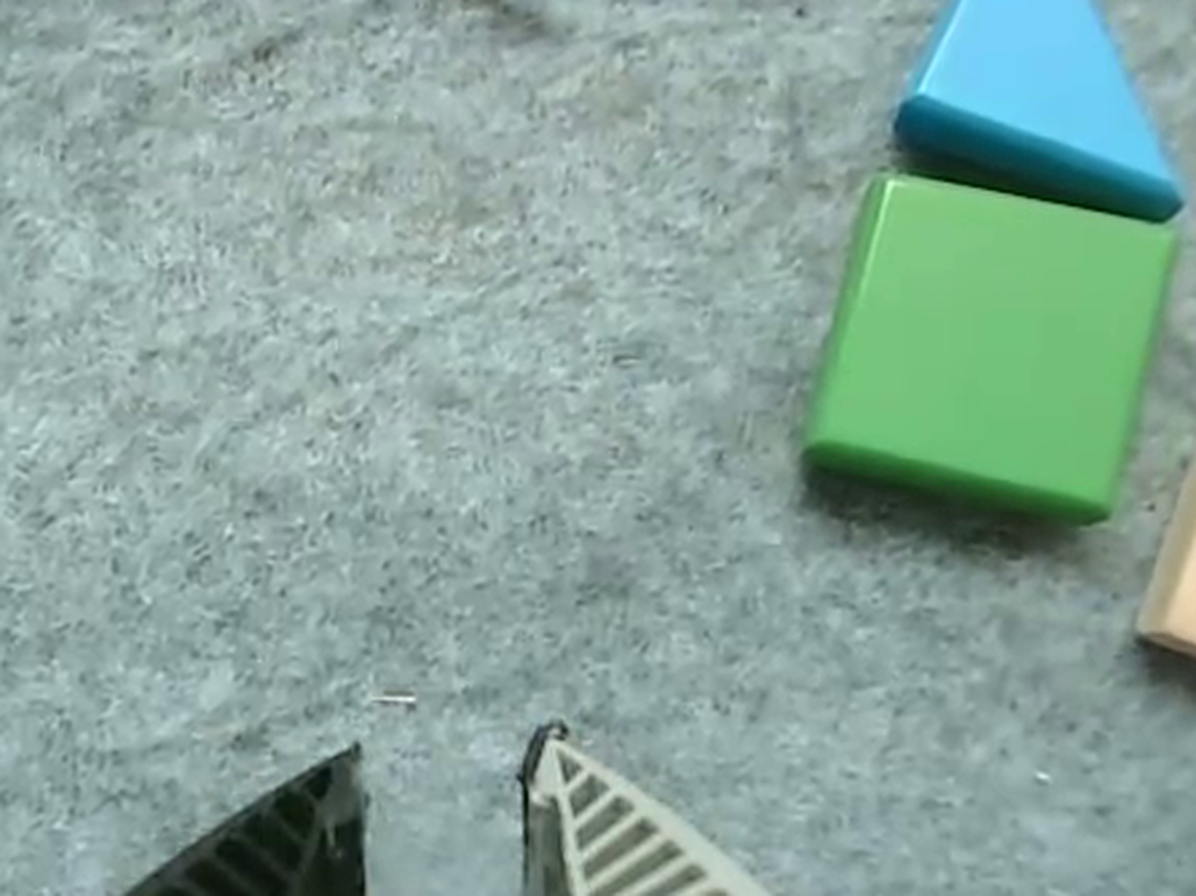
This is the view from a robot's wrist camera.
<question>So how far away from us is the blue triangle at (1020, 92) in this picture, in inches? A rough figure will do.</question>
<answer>6</answer>
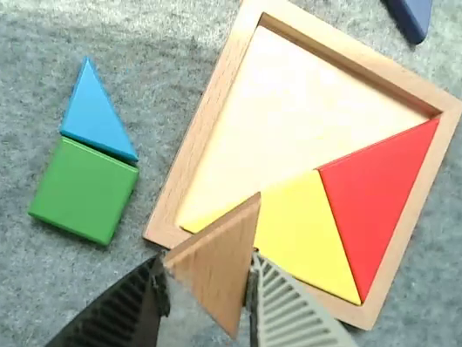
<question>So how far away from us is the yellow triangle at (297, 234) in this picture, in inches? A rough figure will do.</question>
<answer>7</answer>
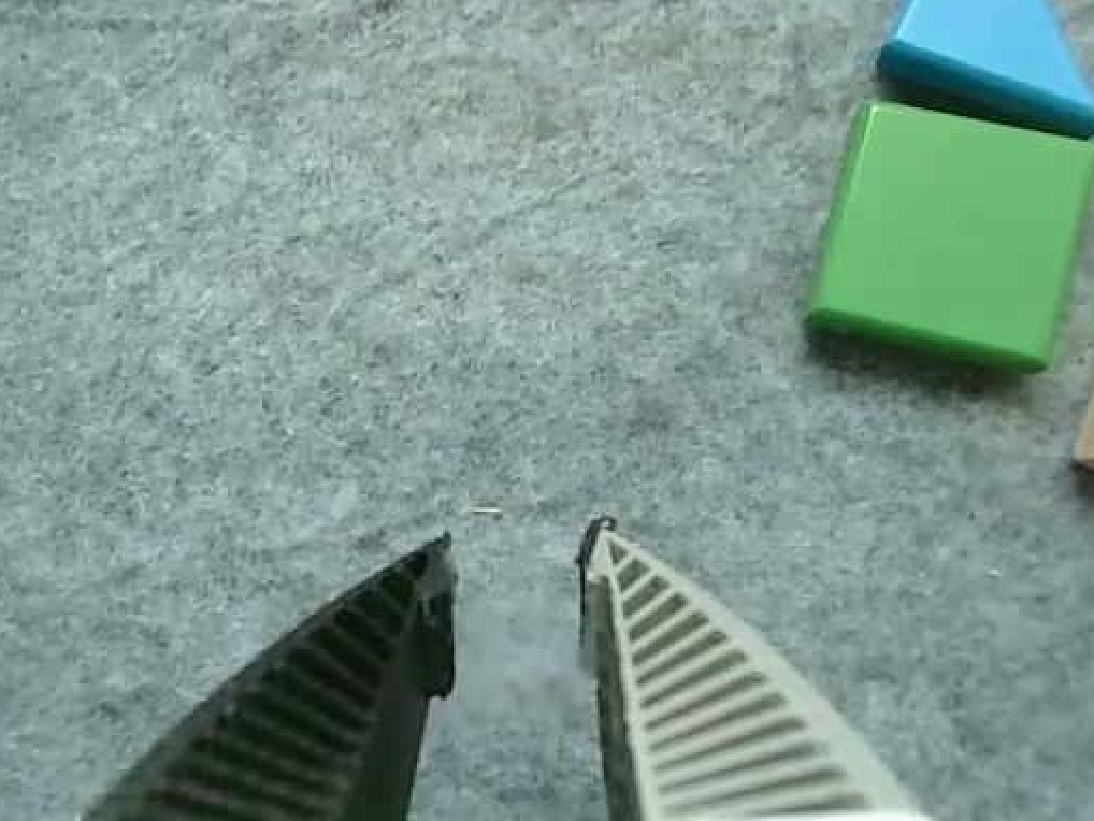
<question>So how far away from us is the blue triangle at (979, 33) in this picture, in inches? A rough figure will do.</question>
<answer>6</answer>
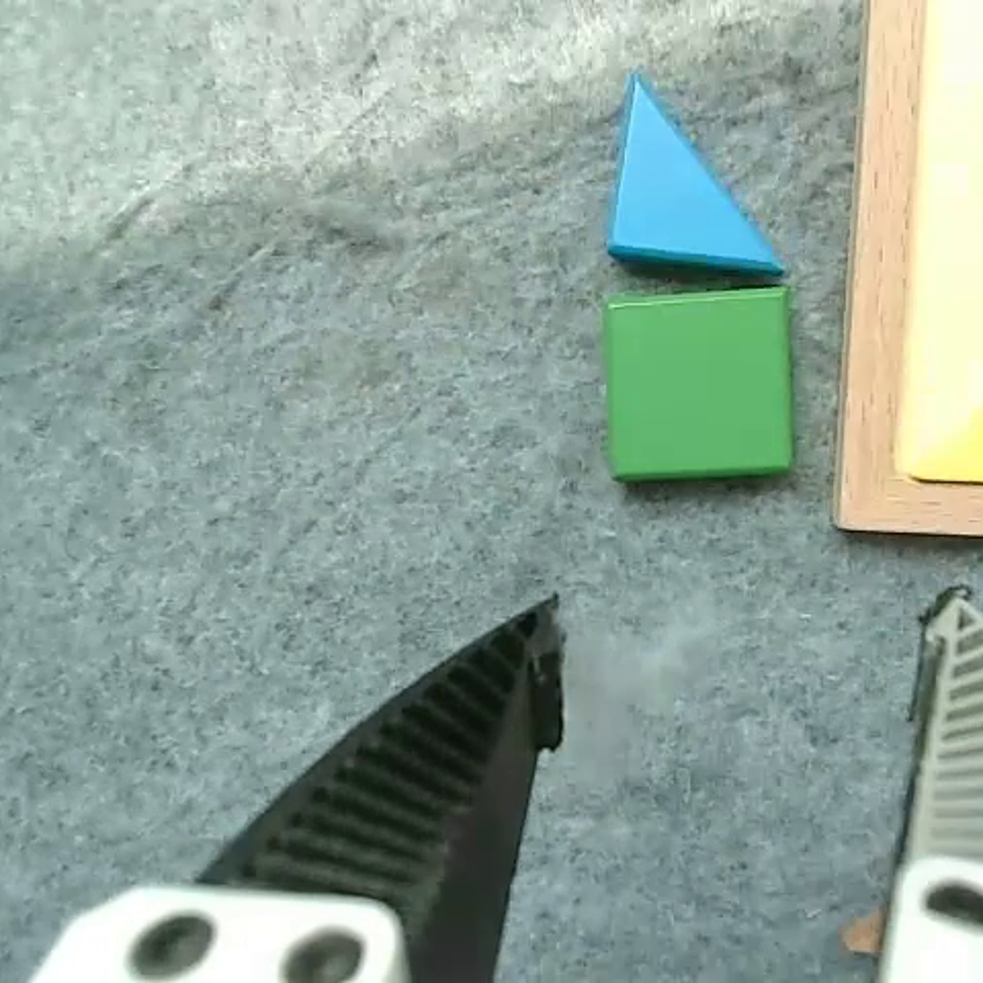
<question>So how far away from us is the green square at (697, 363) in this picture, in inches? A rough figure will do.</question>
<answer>7</answer>
